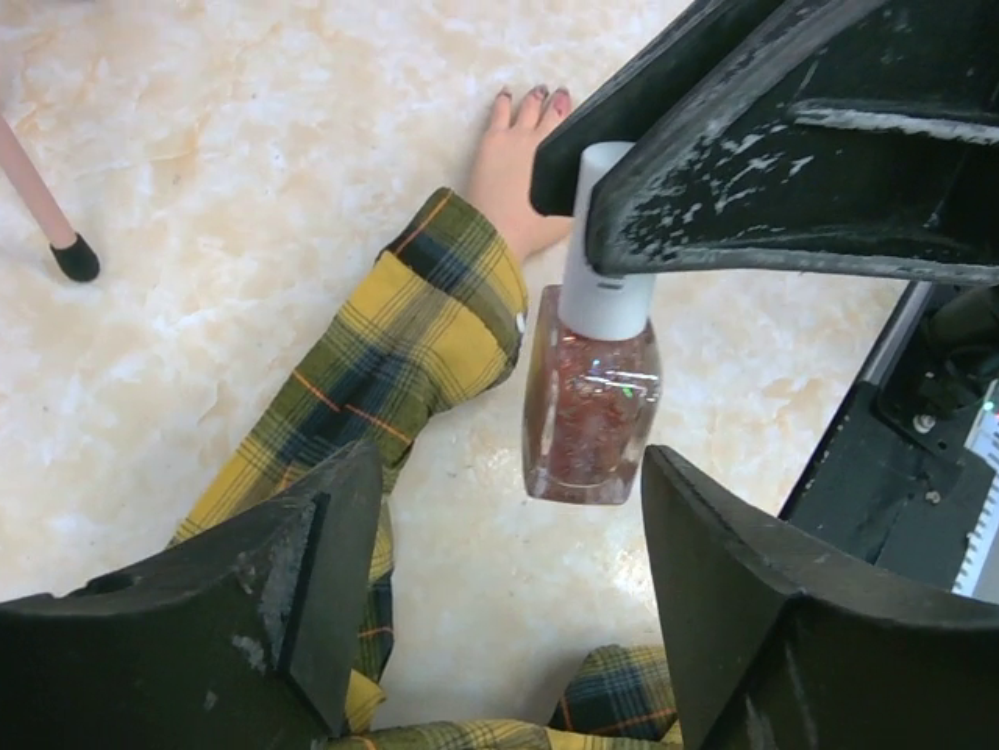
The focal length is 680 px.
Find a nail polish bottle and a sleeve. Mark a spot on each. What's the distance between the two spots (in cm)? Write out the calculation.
Nail polish bottle: pixel (593, 374), depth ≈ 11.7 cm
Sleeve: pixel (414, 350), depth ≈ 36.3 cm
Difference in the image plane ≈ 6.5 cm
Depth difference = 36.3 - 11.7 = 24.6 cm
Total distance = √(difference in the image plane² + depth difference²) = √(6.5² + 24.6²) = 25.4 cm
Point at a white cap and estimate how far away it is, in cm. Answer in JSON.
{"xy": [603, 300], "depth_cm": 11.3}
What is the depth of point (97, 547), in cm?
34.4
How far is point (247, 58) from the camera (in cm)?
48.4
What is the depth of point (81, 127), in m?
0.434
